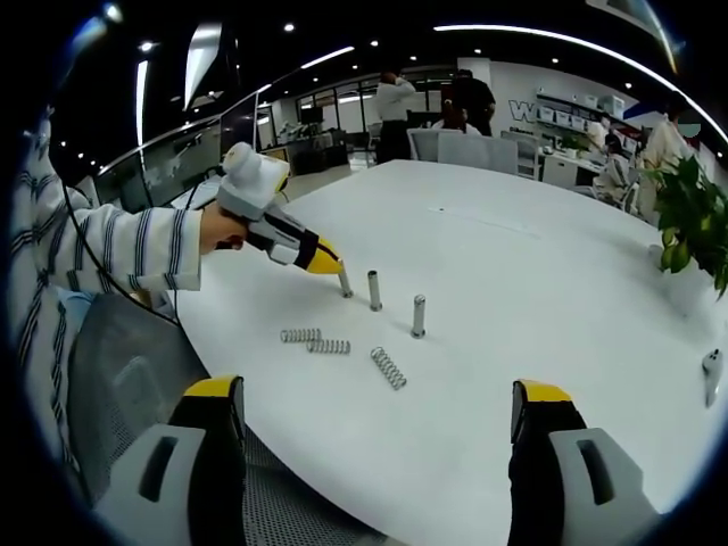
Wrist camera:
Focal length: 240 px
**quick q: the spot at pixel [226, 288] under 200 millimeters from the cam?**
No.

**What depth does the camera see the spot at pixel [314, 110] at? Use millimetres. Leave out the unit.**
4160

**In terms of distance to the camera, which is greater: the spot at pixel [400, 414] or the spot at pixel [457, 356]?**
spot at pixel [457, 356]

**What is the distance between the camera and the spot at pixel [407, 190]? Use millimetres. Leave out the unit.**
731

**How far does the camera sit from the spot at pixel [288, 233]? Use millimetres. Leave out the unit.**
297

**What is the direct line distance between the spot at pixel [400, 414] and the spot at pixel [407, 190]? Use millimetres. Leave out the unit.**
672

**Report the depth value at the spot at pixel [300, 174]. Use millimetres. Leave out the unit.**
4496

